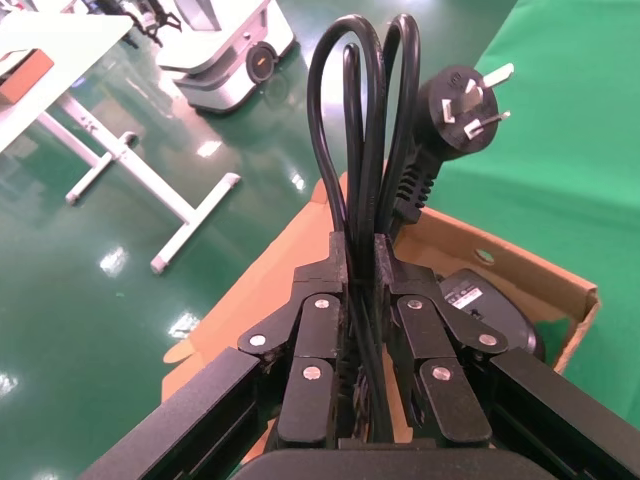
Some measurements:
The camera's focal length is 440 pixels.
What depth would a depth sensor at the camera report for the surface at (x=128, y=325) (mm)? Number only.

1572

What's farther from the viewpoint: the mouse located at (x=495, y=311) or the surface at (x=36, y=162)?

surface at (x=36, y=162)

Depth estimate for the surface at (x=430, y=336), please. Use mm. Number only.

109

